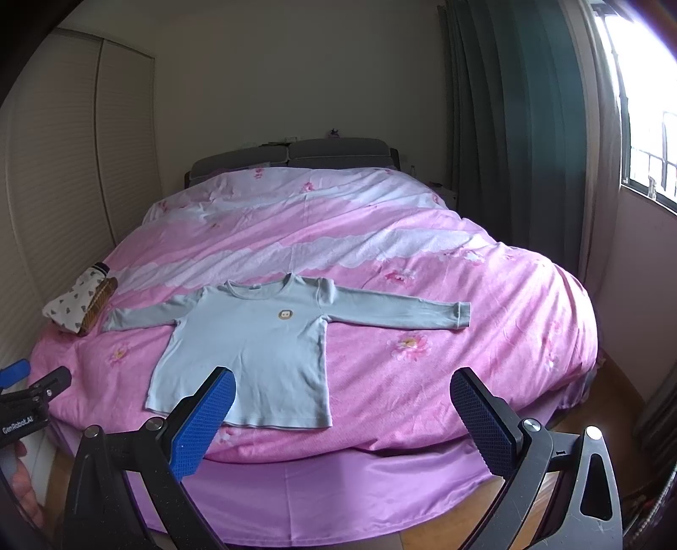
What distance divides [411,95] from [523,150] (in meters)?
1.343

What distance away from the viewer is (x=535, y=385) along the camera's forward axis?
36.1 cm

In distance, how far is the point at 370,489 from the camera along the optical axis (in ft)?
0.879

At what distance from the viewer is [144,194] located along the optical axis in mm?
1793

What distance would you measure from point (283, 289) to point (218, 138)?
2.261m

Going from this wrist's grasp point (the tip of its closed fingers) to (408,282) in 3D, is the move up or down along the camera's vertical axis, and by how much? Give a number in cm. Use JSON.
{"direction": "up", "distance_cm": 5.4}

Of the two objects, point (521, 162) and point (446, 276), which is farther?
point (521, 162)

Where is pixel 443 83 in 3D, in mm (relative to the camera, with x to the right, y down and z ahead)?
(1033, -2129, 1914)

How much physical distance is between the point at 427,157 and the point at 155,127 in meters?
2.865

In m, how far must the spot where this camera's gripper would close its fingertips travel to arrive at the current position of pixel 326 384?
0.276

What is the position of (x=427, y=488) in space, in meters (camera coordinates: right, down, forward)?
(0.124, 0.290, 0.285)

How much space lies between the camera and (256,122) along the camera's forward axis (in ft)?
6.505

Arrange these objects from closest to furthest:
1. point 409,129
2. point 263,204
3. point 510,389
1. point 510,389
2. point 263,204
3. point 409,129

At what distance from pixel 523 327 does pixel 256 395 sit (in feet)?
1.678

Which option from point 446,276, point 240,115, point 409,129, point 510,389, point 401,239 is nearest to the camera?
point 510,389

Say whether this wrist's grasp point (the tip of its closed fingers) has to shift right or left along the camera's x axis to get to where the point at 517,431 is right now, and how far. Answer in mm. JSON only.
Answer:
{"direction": "right", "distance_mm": 54}

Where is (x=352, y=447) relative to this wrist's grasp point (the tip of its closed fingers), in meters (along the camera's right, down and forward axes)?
(0.013, 0.191, 0.199)

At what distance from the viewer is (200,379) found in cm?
38.6

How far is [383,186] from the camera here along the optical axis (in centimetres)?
103.6

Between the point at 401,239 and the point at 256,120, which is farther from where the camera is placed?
the point at 256,120

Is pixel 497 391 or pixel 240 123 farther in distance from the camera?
pixel 240 123

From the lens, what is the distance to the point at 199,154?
6.649 ft

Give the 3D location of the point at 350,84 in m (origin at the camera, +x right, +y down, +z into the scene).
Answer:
(0.076, -1.936, 1.905)

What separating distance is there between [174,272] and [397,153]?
6.990 ft

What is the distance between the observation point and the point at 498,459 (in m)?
0.061

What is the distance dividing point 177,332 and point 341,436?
0.393m

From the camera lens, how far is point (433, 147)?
7.513ft
